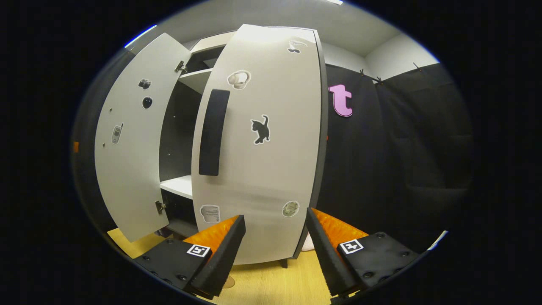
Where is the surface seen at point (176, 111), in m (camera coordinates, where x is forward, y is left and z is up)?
(0.403, 0.369, 0.196)

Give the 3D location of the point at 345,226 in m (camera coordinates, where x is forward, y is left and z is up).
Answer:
(0.092, -0.066, -0.072)

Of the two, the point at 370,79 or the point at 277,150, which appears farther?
the point at 370,79

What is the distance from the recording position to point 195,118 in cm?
55.4

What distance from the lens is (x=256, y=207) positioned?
291 mm

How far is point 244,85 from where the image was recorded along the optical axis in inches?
10.59

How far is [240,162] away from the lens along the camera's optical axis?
280mm

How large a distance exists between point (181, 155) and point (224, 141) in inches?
14.24

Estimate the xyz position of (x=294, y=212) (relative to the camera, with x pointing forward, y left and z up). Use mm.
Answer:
(303, -55, -159)

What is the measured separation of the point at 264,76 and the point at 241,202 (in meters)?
0.340

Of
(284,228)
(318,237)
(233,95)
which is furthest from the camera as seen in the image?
(284,228)

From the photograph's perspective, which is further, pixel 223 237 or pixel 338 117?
pixel 338 117

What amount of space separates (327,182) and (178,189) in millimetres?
788

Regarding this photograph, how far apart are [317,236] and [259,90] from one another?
0.316 metres

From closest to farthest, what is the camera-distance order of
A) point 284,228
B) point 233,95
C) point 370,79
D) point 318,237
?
point 318,237 < point 233,95 < point 284,228 < point 370,79

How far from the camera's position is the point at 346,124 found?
78.6 centimetres

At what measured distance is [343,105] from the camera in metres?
0.785

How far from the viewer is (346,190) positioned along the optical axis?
0.785 m

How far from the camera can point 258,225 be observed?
29.6 cm

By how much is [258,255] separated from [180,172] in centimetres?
47.8

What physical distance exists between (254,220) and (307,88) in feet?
1.289

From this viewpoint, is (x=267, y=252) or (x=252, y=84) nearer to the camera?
(x=252, y=84)

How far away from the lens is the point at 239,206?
0.935ft
